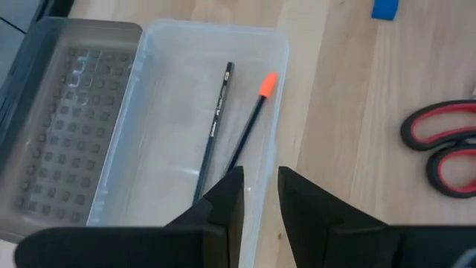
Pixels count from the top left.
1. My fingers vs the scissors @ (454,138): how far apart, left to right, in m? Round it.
right 0.16 m
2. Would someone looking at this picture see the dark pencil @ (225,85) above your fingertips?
yes
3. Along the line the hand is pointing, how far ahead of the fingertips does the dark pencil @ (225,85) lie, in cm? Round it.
13 cm
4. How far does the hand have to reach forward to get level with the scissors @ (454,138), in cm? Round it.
8 cm
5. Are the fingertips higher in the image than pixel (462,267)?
yes
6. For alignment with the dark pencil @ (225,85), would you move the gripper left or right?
left
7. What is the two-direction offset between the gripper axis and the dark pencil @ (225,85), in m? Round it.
left 0.02 m, up 0.02 m
